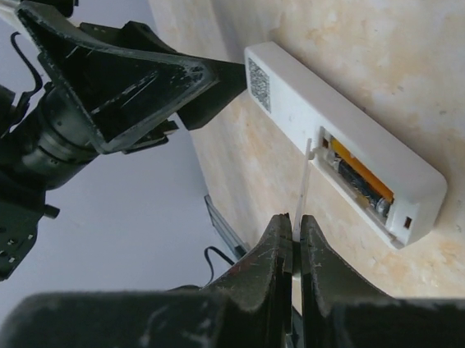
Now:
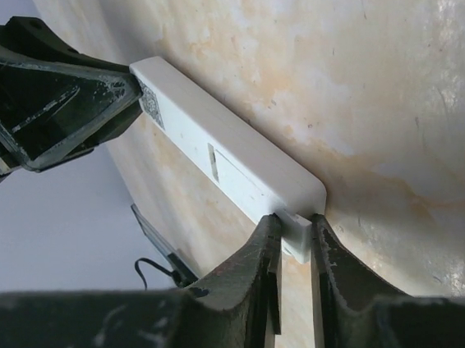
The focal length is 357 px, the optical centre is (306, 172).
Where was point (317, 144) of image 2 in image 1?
[447, 133]
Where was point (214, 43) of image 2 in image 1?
[339, 27]
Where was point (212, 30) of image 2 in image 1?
[340, 14]
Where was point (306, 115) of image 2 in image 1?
[441, 100]
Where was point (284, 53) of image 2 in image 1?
[426, 33]
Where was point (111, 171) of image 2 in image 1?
[191, 162]
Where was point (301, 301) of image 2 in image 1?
hidden
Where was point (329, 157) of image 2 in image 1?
[460, 147]
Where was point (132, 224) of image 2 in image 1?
[203, 214]
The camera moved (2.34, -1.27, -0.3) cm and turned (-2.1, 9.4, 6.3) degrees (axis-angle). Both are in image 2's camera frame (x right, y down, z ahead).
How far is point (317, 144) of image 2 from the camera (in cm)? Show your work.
Same point in image 1: (447, 133)
Lens distortion: small
With the camera's turn undone = (447, 133) rotated by (2.1, -9.4, -6.3) degrees = (378, 110)
Disparity in x = 378 - 317 = 61 px
Pixels from centre = 378 - 306 = 72 px
Depth = (focal length × move right - pixels from centre × move ahead) / disparity = (357 × 2.34 - 72 × (-0.3)) / 61 = (835.38 - (-21.6)) / 61 = 856.98 / 61 = 14.0 cm
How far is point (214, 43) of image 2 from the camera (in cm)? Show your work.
Same point in image 1: (339, 27)
Lens distortion: small
With the camera's turn undone = (339, 27) rotated by (2.1, -9.4, -6.3) degrees = (263, 12)
Disparity in x = 263 - 214 = 49 px
Pixels from centre = 263 - 306 = -43 px
Depth = (focal length × move right - pixels from centre × move ahead) / disparity = (357 × 2.34 - (-43) × (-0.3)) / 49 = (835.38 - 12.9) / 49 = 822.48 / 49 = 16.8 cm
